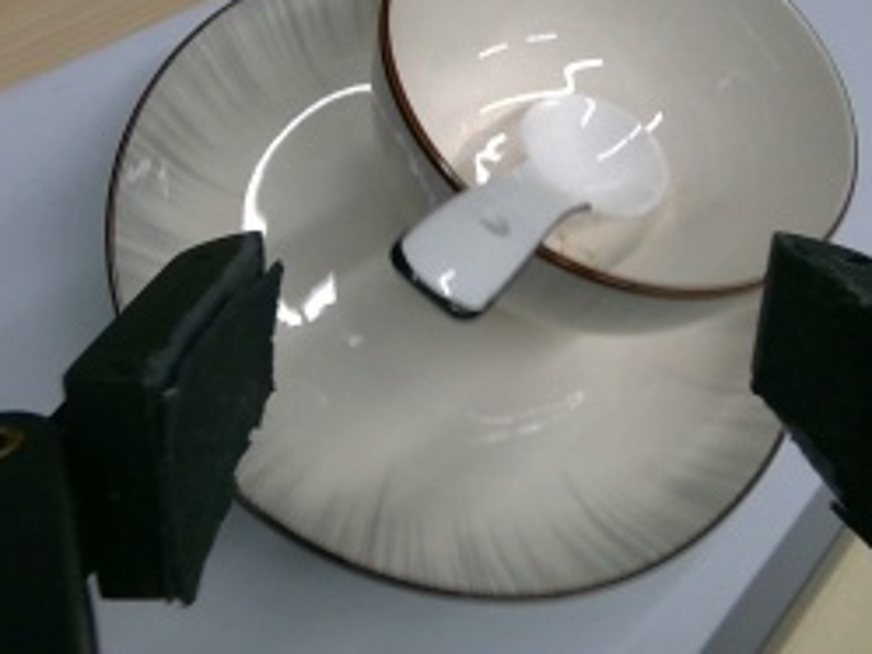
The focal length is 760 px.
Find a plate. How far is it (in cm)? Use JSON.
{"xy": [495, 456], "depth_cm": 19.0}
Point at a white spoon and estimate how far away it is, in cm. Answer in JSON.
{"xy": [471, 250], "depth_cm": 12.0}
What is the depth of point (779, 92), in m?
0.19
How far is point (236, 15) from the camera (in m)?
0.20
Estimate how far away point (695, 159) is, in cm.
19.7
